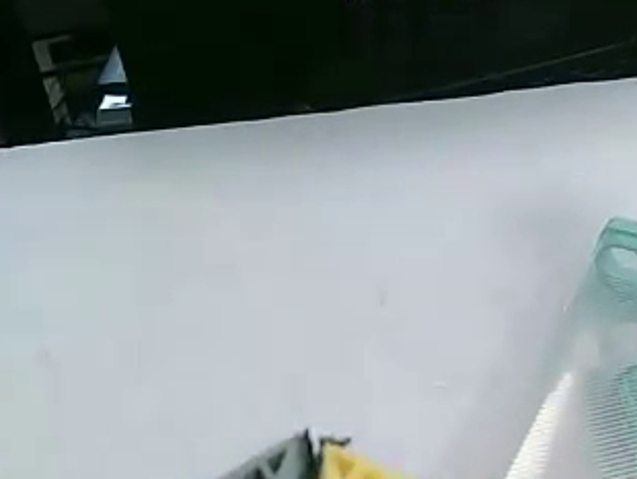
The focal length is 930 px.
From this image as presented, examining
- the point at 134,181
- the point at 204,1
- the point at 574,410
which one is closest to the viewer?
the point at 574,410

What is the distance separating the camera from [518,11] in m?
0.675

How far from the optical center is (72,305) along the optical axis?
0.407 metres

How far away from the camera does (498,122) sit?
19.23 inches

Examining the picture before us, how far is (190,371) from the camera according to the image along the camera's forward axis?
36.9cm

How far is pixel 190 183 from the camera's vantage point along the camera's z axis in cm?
47.2

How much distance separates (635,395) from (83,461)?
206mm

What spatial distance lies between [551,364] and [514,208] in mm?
98

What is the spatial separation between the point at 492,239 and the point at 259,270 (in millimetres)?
105

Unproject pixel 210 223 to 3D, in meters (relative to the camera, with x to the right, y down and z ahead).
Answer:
(-0.051, -0.008, 0.444)

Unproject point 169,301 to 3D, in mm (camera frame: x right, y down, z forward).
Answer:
(-64, 27, 403)

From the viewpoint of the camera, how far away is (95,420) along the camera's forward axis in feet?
1.162

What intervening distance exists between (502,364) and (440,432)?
0.041 metres

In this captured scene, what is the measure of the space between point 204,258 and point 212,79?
30.8 centimetres

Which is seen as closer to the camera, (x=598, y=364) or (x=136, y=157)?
(x=598, y=364)

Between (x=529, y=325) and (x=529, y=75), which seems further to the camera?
(x=529, y=75)

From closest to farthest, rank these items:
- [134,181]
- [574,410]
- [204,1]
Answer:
[574,410]
[134,181]
[204,1]

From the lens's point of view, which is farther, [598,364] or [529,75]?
[529,75]

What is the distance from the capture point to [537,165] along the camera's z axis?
453mm

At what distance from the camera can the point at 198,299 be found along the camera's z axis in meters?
0.402

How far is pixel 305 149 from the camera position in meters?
0.488

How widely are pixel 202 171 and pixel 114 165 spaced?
0.049m

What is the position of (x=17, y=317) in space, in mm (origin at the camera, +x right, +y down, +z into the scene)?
(-128, 34, 405)
